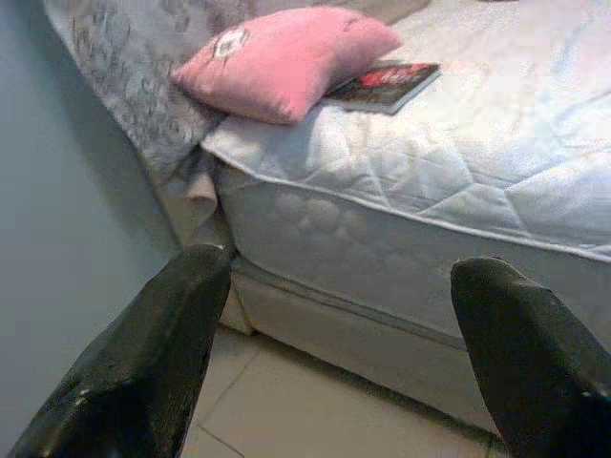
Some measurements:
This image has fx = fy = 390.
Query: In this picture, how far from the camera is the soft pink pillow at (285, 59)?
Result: Somewhere near 58.5 centimeters.
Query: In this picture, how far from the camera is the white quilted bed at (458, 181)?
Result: Somewhere near 46.1 centimeters.
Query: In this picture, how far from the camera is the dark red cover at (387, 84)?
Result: Somewhere near 63.3 centimeters.
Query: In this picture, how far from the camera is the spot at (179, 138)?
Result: Somewhere near 66.3 centimeters.
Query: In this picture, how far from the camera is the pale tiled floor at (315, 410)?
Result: Somewhere near 81.8 centimeters.
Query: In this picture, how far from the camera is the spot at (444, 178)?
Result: Somewhere near 47.1 centimeters.
